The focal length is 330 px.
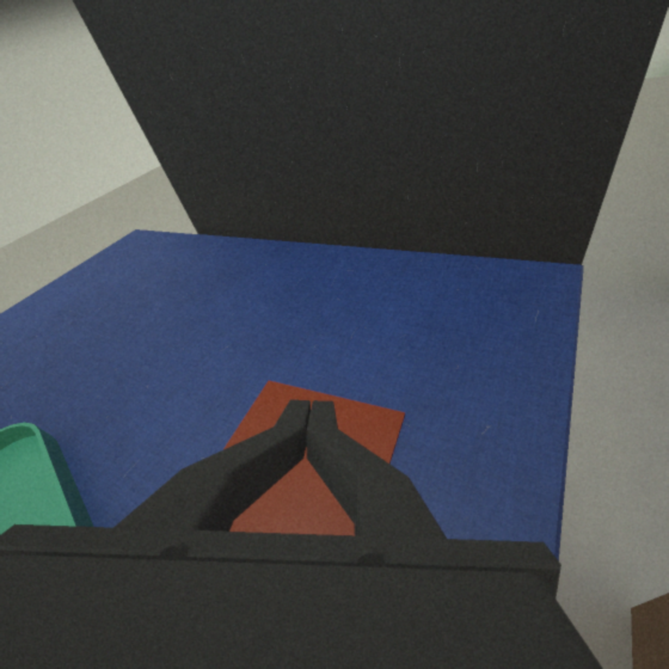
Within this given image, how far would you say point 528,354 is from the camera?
207 mm

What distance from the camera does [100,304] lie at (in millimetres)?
377

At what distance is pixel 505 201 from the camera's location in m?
0.346

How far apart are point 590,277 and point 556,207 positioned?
50.15 inches

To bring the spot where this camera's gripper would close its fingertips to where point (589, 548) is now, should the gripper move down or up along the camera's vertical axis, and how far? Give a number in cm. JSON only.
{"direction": "down", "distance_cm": 43.6}

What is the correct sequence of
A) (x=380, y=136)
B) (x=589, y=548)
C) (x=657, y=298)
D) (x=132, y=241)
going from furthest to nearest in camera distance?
1. (x=657, y=298)
2. (x=589, y=548)
3. (x=132, y=241)
4. (x=380, y=136)

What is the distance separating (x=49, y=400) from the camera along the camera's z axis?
0.274 m

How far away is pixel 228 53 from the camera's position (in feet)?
1.238

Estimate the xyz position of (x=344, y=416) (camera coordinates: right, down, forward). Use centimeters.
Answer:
(0.6, 4.9, 20.0)

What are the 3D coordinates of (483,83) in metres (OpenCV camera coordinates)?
(0.129, -0.218, 0.290)

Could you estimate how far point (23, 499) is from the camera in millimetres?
206

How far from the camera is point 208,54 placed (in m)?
0.389

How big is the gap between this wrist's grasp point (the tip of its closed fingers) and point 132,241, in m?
0.490

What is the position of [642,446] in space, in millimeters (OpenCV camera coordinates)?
(787, 286, 855)

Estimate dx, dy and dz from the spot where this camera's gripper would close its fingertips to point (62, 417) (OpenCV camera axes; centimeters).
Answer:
(-19.9, 2.9, 11.2)

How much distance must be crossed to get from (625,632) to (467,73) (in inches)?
38.15

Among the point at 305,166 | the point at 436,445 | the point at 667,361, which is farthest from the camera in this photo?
the point at 667,361

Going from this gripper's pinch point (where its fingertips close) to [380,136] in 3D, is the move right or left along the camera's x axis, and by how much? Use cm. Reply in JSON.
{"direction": "right", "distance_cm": 6.0}

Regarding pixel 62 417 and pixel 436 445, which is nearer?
pixel 436 445

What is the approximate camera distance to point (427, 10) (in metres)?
0.275

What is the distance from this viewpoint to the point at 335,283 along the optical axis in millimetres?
306

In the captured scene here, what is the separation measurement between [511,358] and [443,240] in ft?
0.796

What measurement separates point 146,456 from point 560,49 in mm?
418

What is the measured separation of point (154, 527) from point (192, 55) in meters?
0.518

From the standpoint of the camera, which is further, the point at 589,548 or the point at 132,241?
the point at 589,548

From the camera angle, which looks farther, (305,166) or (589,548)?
(589,548)

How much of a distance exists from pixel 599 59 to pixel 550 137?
5.6 cm
